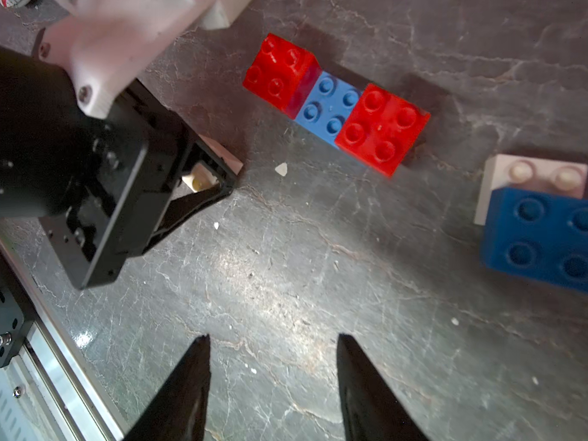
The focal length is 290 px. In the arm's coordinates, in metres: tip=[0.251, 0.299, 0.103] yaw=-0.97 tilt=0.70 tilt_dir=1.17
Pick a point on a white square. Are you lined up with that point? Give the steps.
White square: at (560, 178)
Where the gripper would land if lowered straight down: (331, 296)
Offset right in the image: about 0.104 m
Offset up in the image: about 0.060 m
Image right, in the arm's axes = (cos(yaw), sin(yaw)) = (cos(-0.97), sin(-0.97)) = (0.565, -0.825)
Image up, in the arm's axes = (-sin(yaw), cos(yaw)) = (0.825, 0.565)
Move = offset right * image right + offset up * image up = 0.104 * (0.565, -0.825) + 0.060 * (0.825, 0.565) = (0.108, -0.052) m
Goal = tip + move = (0.251, 0.299) + (0.108, -0.052) = (0.359, 0.247) m
Distance to move = sqrt(0.108^2 + (-0.052)^2) = 0.120 m
Lined up (within 0.02 m)? 0.120 >= 0.02, so no
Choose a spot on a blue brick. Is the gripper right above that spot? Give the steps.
Blue brick: at (545, 233)
Where the gripper would land if lowered straight down: (331, 296)
Offset right in the image: about 0.092 m
Offset up in the image: about 0.039 m
Image right, in the arm's axes = (cos(yaw), sin(yaw)) = (cos(-0.97), sin(-0.97)) = (0.565, -0.825)
Image up, in the arm's axes = (-sin(yaw), cos(yaw)) = (0.825, 0.565)
Move = offset right * image right + offset up * image up = 0.092 * (0.565, -0.825) + 0.039 * (0.825, 0.565) = (0.084, -0.054) m
Goal = tip + move = (0.251, 0.299) + (0.084, -0.054) = (0.335, 0.245) m
Distance to move = sqrt(0.084^2 + (-0.054)^2) = 0.100 m
Lined up (within 0.02 m)? 0.100 >= 0.02, so no
